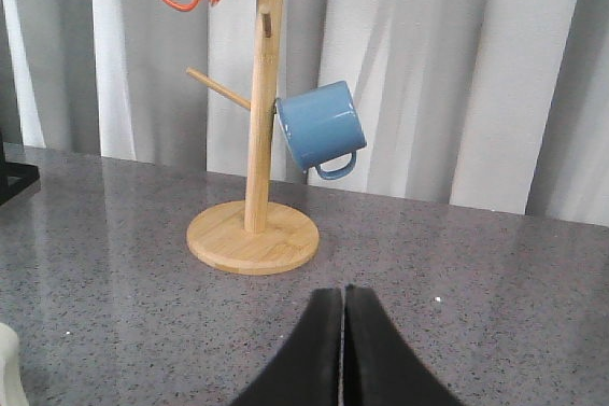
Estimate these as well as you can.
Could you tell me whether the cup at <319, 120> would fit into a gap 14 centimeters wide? yes
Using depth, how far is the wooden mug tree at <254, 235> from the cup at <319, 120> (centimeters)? Looks like 14.0 centimeters.
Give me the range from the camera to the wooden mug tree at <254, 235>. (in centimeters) It's roughly 52.6 centimeters from the lens.
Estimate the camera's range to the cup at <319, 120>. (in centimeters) Roughly 46.5 centimeters.
